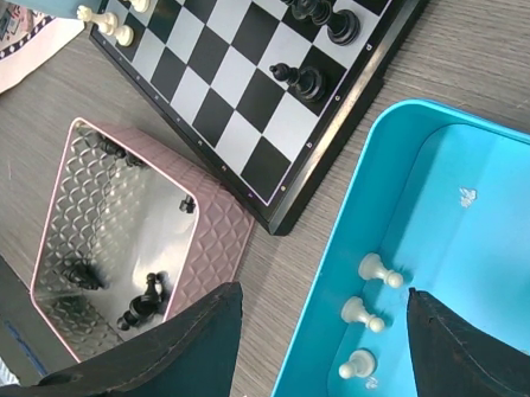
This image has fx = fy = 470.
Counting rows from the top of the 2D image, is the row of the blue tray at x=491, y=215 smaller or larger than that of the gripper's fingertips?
smaller

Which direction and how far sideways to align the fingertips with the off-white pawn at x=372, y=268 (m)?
0.025 m right

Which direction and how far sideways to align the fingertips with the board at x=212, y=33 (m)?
0.081 m left

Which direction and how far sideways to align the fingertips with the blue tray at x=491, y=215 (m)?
0.082 m right

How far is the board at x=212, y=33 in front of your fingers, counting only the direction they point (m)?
0.235 m

